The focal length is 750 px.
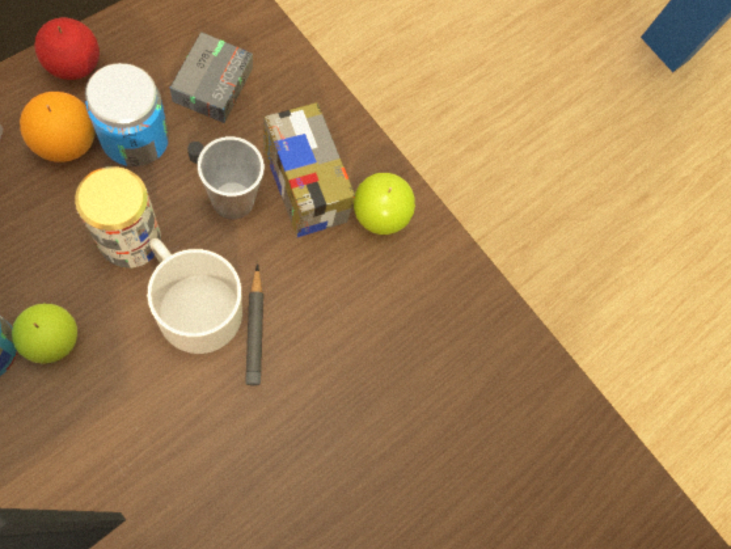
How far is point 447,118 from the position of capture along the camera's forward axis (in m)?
2.04

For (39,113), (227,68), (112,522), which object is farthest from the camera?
(227,68)

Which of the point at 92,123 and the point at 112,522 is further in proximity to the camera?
the point at 92,123

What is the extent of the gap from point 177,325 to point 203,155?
0.603ft

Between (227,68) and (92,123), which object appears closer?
(92,123)

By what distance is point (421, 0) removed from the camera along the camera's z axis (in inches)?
84.54

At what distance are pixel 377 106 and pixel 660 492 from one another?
4.623 feet

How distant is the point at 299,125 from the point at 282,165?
51 mm

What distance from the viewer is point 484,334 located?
861 mm

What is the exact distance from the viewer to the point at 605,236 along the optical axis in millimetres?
2000

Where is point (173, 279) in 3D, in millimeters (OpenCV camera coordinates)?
(-205, 6, 808)

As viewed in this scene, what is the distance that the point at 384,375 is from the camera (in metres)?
0.83

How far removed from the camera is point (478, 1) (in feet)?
7.14

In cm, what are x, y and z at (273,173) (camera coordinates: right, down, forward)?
(-10.8, -11.8, 88.0)

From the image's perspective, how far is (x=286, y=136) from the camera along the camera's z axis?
81.6 centimetres

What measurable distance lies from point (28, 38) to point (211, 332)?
2.966 feet

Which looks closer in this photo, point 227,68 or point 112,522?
point 112,522

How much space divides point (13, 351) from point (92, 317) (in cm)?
8.2

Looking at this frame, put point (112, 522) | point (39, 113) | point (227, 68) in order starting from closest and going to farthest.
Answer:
point (112, 522) → point (39, 113) → point (227, 68)

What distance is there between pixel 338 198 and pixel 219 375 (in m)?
0.23

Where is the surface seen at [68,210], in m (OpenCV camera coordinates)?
(-0.327, -0.071, 0.837)

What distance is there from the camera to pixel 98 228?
714 millimetres

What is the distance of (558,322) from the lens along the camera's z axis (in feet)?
6.25
